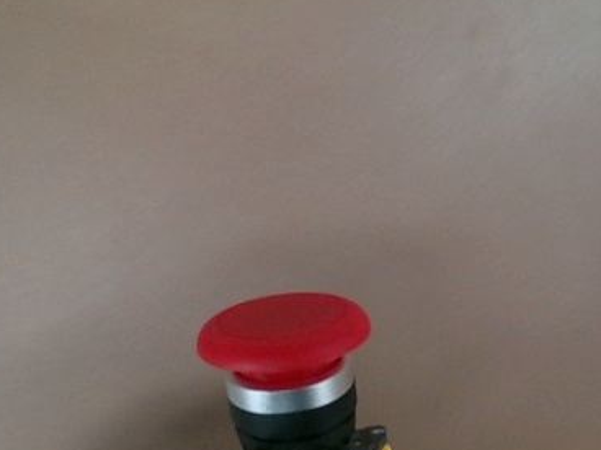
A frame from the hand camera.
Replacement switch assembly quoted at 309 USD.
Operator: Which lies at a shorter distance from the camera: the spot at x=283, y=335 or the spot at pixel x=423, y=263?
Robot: The spot at x=283, y=335.
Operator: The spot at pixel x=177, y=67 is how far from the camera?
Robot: 40.4 cm.
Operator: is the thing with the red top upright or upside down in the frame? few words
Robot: upright, red top uppermost
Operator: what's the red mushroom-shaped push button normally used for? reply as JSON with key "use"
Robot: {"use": "stopping a machine in an emergency"}
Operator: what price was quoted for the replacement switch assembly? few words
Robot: 309 USD
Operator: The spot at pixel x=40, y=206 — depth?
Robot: 42.9 cm.
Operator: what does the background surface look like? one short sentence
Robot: It's a plain beige-brown surface with no pattern.
